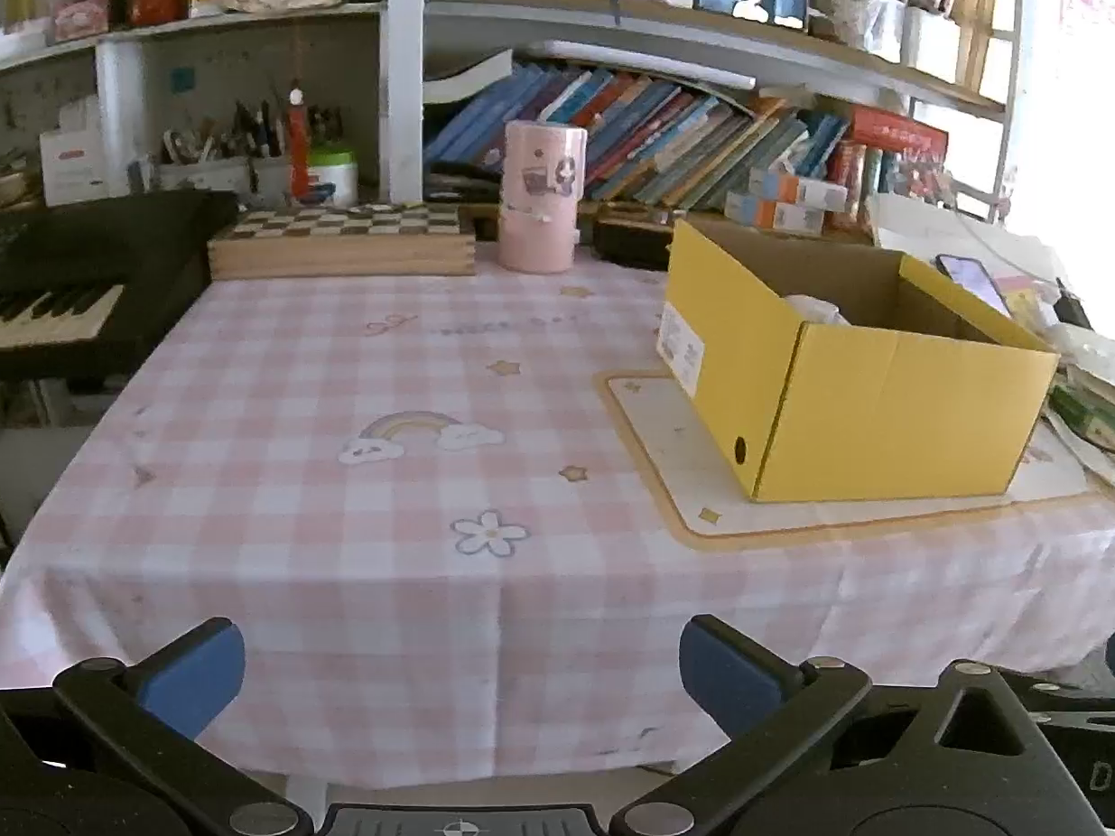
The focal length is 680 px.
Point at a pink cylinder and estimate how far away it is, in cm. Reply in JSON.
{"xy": [543, 172], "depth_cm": 66.2}
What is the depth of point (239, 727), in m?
0.394
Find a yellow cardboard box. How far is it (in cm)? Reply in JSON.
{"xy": [920, 396], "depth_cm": 34.3}
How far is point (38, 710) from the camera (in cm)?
7.9
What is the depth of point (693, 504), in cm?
38.4
